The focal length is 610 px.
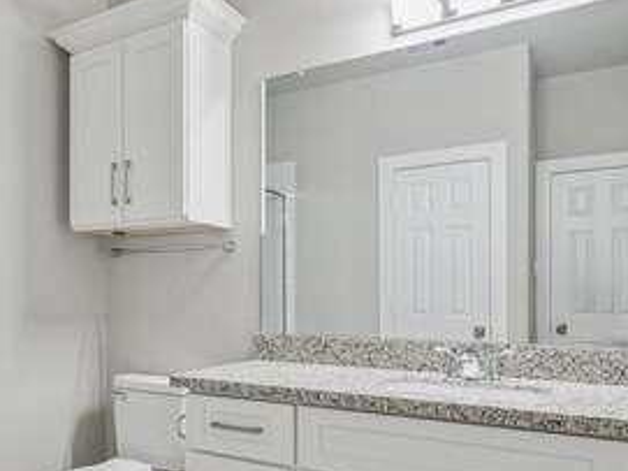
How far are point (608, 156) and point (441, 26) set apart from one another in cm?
65

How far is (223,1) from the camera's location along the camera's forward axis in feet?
8.07

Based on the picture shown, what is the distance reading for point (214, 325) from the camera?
2.44 metres

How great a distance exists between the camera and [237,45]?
2.49 metres

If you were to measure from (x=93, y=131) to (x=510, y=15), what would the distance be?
4.97 feet

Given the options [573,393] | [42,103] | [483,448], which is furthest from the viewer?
[42,103]

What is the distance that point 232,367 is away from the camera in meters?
2.06

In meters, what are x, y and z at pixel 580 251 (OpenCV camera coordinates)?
(0.73, 0.06, 1.97)

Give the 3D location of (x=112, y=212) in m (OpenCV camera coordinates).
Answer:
(-0.81, -0.09, 2.31)

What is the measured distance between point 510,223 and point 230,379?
98 centimetres

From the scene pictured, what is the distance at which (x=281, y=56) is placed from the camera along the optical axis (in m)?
2.42

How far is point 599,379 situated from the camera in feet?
6.28

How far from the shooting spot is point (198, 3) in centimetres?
225

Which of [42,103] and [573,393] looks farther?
[42,103]

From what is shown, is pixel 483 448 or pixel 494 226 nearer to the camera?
pixel 483 448

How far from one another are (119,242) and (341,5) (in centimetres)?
133

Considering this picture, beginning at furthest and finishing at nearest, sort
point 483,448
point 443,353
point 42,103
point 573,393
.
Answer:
point 42,103, point 443,353, point 573,393, point 483,448

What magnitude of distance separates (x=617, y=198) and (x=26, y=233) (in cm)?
203

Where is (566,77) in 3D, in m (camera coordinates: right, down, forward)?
(0.70, -0.45, 2.04)

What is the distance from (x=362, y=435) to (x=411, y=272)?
72 cm

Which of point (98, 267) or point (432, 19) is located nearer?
point (432, 19)

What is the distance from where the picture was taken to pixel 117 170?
233 centimetres

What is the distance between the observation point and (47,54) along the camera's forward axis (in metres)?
2.49
